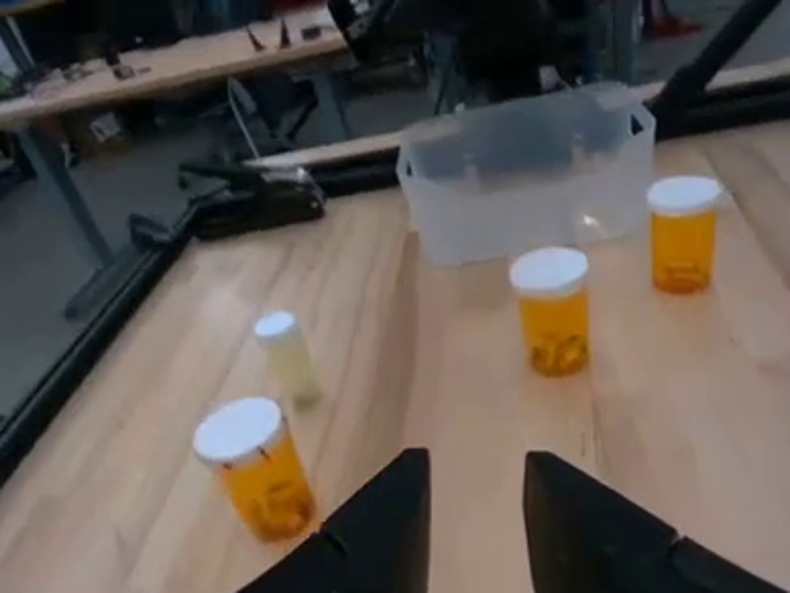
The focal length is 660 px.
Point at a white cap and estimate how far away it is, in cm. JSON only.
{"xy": [548, 272], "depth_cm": 37.4}
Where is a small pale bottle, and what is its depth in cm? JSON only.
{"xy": [275, 329], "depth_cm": 39.8}
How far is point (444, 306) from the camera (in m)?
0.491
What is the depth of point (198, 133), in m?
4.208
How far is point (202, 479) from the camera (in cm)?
39.3
